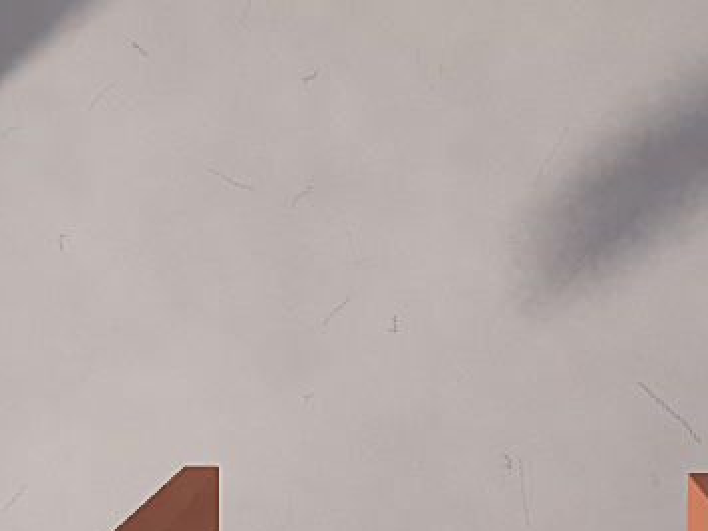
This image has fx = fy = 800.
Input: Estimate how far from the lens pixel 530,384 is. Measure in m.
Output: 0.184 m or so.
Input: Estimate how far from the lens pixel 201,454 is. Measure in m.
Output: 0.198 m or so.
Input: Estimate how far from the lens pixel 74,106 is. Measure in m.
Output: 0.195 m or so.
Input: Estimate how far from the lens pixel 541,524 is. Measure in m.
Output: 0.187 m or so.
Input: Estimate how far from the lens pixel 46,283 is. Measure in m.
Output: 0.200 m or so.
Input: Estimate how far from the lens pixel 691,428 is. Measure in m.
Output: 0.179 m or so.
